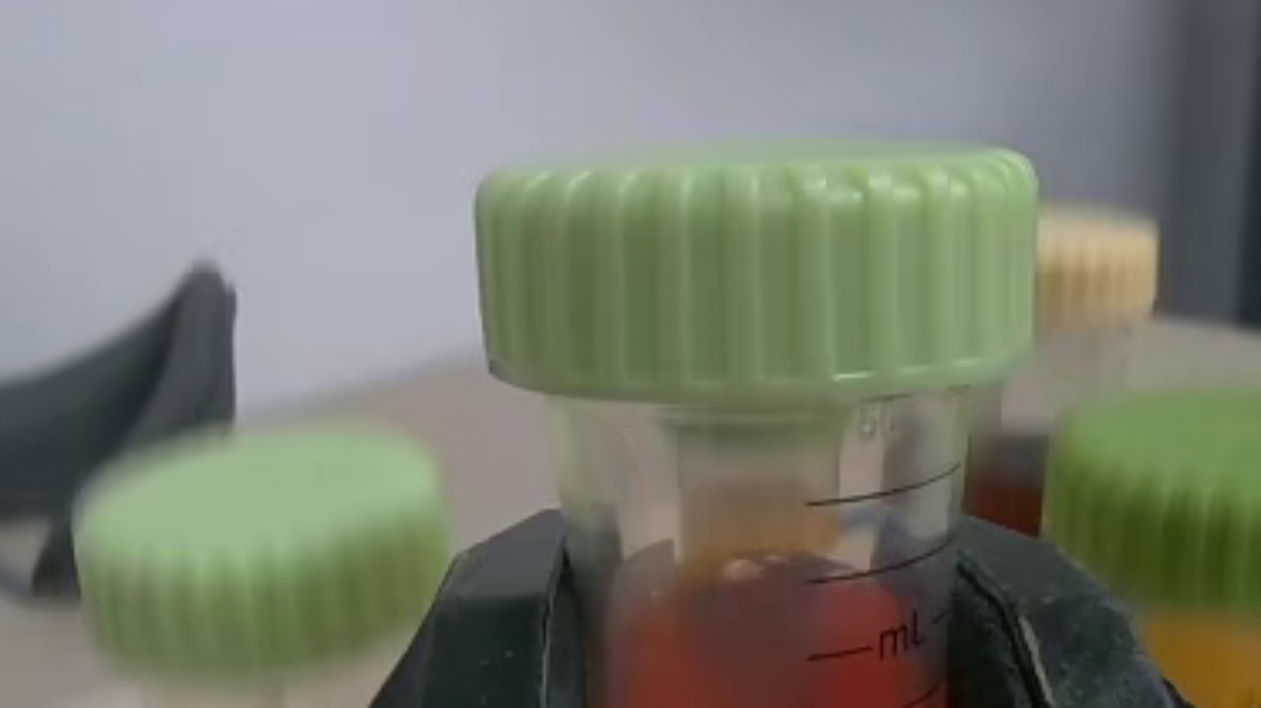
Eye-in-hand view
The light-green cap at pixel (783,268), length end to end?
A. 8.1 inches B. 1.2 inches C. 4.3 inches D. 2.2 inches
B
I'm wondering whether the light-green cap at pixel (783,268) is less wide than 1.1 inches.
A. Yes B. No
A
